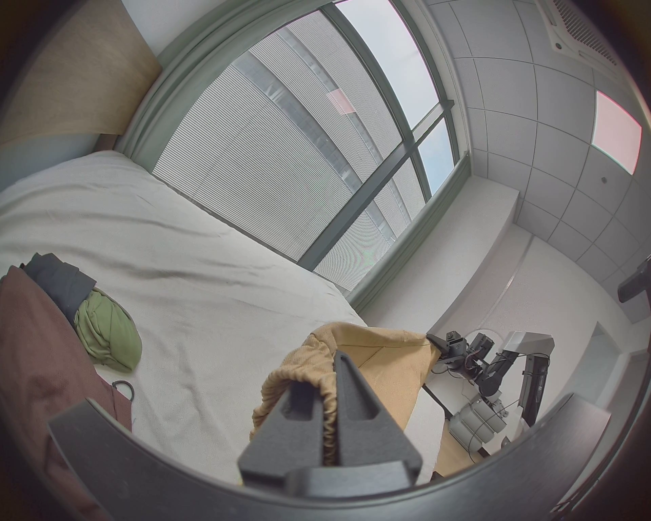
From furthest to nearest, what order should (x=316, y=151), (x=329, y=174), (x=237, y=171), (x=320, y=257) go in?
1. (x=320, y=257)
2. (x=329, y=174)
3. (x=316, y=151)
4. (x=237, y=171)

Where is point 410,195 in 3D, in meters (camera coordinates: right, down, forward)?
(0.979, -0.743, 1.837)

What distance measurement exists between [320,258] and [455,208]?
6.796ft

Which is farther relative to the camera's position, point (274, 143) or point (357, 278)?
point (357, 278)

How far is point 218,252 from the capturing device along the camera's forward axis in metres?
0.646

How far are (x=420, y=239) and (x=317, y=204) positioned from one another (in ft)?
4.852

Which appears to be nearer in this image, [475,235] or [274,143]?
[274,143]

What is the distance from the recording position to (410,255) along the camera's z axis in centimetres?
216.6

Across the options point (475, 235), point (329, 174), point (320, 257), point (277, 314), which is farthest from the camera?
point (475, 235)

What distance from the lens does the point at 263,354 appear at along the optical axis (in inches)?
15.94

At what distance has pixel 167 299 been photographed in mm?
305

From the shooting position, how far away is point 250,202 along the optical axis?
3.733 ft

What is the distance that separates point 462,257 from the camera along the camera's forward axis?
1.811m

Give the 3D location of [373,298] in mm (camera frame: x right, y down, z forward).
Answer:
(621, 497, 2198)

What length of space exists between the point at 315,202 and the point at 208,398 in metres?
1.402

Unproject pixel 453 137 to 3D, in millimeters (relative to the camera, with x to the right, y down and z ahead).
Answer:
(1762, -1694, 1763)

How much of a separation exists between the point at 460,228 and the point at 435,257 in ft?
1.812

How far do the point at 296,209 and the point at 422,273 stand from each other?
170.4 cm

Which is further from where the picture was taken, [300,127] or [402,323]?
[402,323]

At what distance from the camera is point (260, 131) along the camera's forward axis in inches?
36.36

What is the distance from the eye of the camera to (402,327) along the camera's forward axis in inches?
75.90

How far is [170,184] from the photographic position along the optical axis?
783mm

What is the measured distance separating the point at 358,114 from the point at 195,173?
1.277 metres
